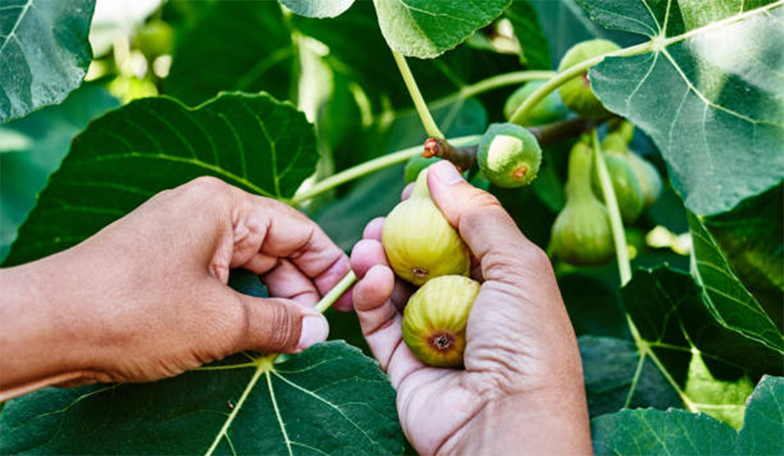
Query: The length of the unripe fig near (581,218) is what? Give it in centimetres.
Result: The length of the unripe fig near (581,218) is about 7.4 cm.
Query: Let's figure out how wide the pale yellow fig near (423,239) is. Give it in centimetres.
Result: A gripper closing on the pale yellow fig near (423,239) needs an opening of about 4.1 cm.
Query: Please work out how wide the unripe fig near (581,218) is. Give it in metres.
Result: To fit around the unripe fig near (581,218), the fingers should spread 0.031 m.
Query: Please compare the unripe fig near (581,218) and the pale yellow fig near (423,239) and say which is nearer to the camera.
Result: Checking the unripe fig near (581,218) against the pale yellow fig near (423,239), the one with less depth is the pale yellow fig.
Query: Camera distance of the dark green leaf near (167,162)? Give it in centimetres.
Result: Measured from the camera, the dark green leaf near (167,162) is 68.3 cm away.
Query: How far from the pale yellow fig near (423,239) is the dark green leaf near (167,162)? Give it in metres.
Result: Measured point to point, the dark green leaf near (167,162) and the pale yellow fig near (423,239) are 0.173 m apart.
